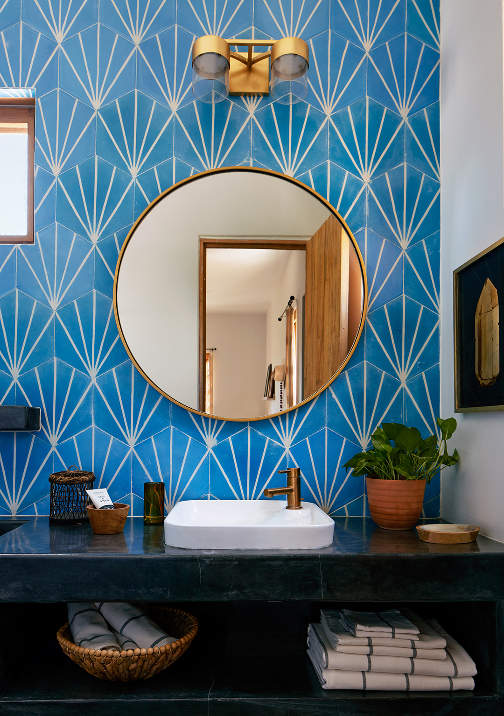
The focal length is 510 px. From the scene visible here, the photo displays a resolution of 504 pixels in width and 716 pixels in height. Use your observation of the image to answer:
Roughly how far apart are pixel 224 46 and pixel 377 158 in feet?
2.04

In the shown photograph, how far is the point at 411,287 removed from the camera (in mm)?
1758

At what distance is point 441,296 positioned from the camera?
5.75 ft

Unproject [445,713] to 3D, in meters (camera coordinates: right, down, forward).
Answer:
(0.47, 0.87, 1.24)

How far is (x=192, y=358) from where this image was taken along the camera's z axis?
1.70 m

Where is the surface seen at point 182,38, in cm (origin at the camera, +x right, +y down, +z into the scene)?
(-24, -112, 178)

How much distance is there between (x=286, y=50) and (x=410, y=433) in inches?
49.4

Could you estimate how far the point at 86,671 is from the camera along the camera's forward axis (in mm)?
1352

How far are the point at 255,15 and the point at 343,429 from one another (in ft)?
4.82

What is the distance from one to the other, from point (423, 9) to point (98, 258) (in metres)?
1.44

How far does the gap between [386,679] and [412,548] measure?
1.08 ft

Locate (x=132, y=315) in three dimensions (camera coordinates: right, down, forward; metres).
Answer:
(-0.40, -0.14, 1.71)

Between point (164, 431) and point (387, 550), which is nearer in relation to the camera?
point (387, 550)

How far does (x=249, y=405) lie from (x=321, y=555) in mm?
590

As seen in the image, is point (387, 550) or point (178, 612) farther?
point (178, 612)

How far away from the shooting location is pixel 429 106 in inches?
70.2

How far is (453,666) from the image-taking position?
1.28m

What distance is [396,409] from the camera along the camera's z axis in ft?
5.67

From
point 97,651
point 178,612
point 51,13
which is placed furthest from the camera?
point 51,13

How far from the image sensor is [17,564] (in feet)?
4.05

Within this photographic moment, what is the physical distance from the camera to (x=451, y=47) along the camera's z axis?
1.70m

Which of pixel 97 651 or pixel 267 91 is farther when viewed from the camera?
pixel 267 91

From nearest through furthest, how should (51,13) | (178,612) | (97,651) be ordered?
(97,651) < (178,612) < (51,13)
